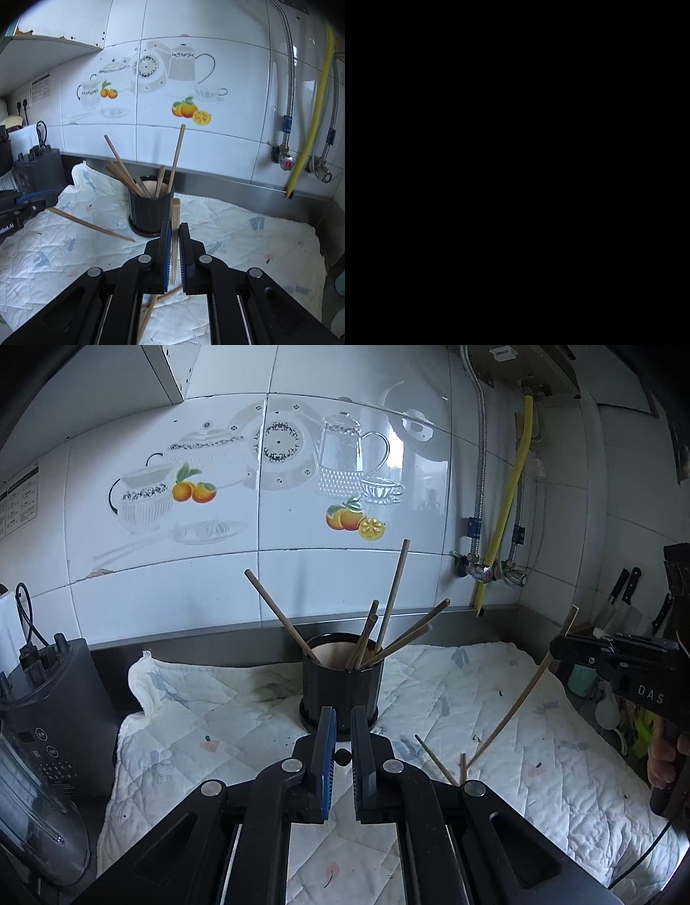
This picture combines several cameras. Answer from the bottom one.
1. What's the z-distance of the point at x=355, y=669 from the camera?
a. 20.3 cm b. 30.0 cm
b. 30.0 cm
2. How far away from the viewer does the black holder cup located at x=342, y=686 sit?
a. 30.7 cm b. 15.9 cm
a. 30.7 cm
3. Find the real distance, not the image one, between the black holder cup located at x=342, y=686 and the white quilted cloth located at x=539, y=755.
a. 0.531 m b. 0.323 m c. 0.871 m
b. 0.323 m
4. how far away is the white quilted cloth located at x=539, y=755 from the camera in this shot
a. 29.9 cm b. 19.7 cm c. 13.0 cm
a. 29.9 cm
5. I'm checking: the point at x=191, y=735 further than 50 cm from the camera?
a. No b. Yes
a. No
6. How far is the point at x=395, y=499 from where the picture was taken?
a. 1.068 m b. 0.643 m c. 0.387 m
c. 0.387 m
